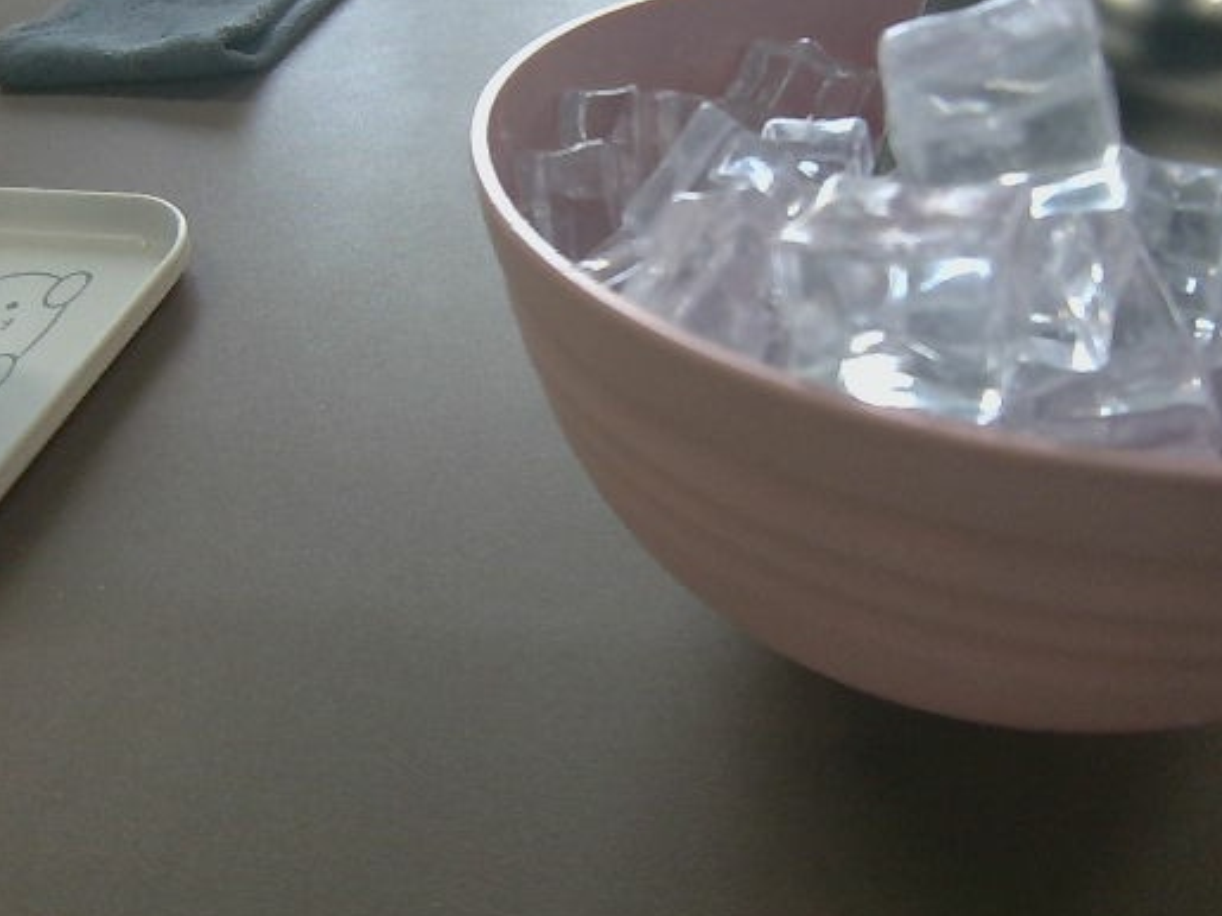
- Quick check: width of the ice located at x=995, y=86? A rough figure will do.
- 3 cm
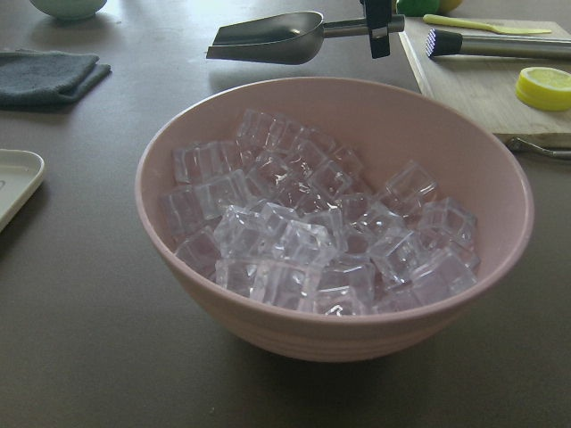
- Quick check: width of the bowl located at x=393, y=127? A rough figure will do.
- 18 cm
